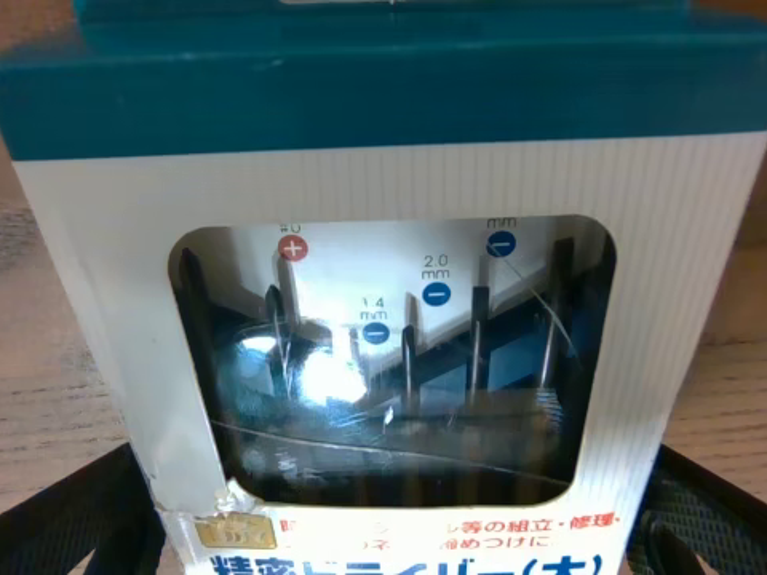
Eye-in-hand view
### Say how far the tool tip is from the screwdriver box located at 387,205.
2.4 inches

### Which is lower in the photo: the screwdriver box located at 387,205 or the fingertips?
the fingertips

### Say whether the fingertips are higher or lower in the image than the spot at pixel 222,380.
lower

